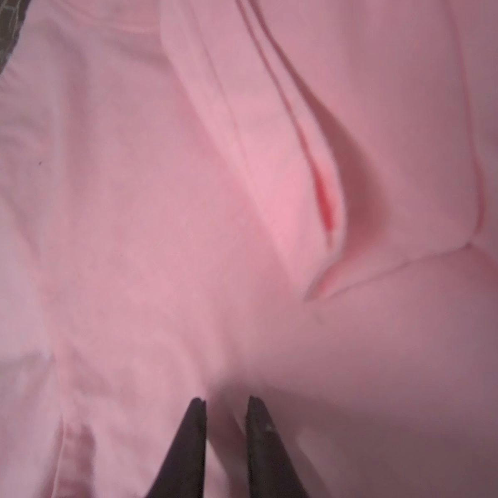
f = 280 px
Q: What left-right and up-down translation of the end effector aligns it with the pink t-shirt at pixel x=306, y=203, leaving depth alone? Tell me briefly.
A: That's 28 millimetres to the right and 59 millimetres up.
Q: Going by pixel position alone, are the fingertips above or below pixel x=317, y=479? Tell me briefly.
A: The fingertips appear above pixel x=317, y=479 in the picture.
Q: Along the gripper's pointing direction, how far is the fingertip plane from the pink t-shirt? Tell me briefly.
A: 26 millimetres or so.
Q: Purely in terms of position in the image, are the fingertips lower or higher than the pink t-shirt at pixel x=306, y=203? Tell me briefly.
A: In the image, the fingertips appear lower than the pink t-shirt at pixel x=306, y=203.
